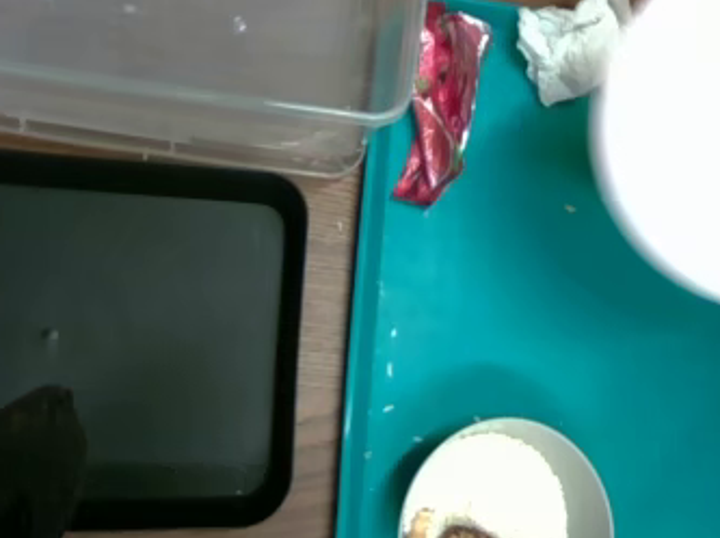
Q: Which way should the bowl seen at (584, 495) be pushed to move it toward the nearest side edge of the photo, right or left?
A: right
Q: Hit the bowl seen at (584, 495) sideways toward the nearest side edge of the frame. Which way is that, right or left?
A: right
